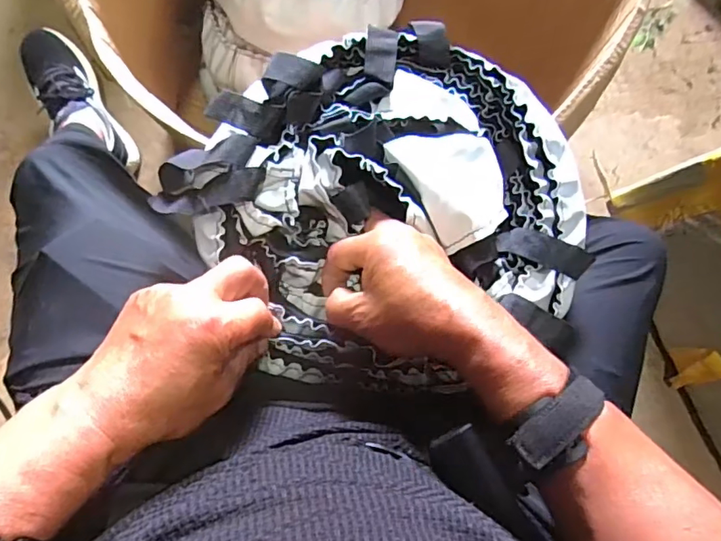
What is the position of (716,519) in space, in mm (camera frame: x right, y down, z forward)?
(176, 123, 253)

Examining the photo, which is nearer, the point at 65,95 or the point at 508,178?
the point at 508,178

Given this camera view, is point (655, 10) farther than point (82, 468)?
Yes

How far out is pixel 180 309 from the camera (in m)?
0.292

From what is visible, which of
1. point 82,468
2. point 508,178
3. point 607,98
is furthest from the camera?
point 607,98

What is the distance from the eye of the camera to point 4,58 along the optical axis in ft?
3.065

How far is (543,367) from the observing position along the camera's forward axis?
297mm

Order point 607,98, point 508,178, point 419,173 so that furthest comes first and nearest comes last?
point 607,98
point 508,178
point 419,173

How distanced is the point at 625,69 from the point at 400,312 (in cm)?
106.9

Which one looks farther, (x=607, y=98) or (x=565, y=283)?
(x=607, y=98)

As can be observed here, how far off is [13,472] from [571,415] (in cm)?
28.4

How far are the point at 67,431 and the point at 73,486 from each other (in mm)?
27

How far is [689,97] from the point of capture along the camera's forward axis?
1.109 metres

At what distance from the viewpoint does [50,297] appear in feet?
1.303

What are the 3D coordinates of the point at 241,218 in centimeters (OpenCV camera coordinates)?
(-8.7, -3.8, 37.2)

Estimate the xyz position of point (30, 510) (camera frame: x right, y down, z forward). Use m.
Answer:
(-0.157, 0.115, 0.245)

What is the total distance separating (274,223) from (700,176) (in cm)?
73.0

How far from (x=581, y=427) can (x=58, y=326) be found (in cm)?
37.5

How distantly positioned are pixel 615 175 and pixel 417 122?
82.8 centimetres

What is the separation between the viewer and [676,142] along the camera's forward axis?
3.570 ft

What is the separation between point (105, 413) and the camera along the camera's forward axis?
0.270m

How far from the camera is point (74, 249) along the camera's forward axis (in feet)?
1.341

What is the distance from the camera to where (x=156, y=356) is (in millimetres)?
280
